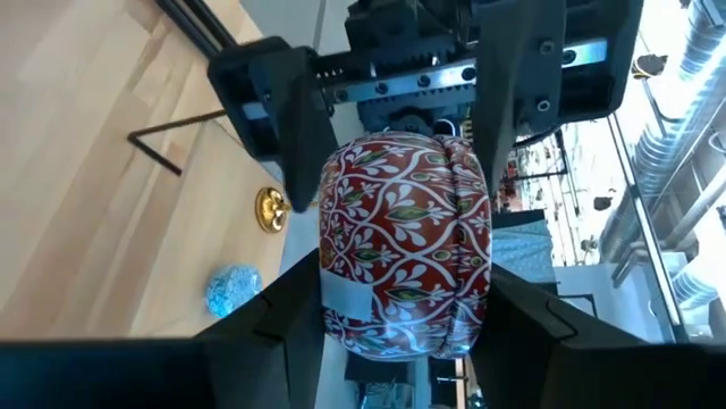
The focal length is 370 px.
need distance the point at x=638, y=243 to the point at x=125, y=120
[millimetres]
Somewhere around 5054 mm.
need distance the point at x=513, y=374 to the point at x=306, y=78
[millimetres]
Somewhere around 145 mm.
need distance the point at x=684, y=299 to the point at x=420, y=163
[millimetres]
Somewhere around 4991 mm.
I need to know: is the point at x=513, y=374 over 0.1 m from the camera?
no
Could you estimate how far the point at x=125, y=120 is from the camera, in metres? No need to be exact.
Roughly 0.50 m.
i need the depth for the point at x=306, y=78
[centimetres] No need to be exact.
The camera is 17 cm from the point at x=306, y=78.
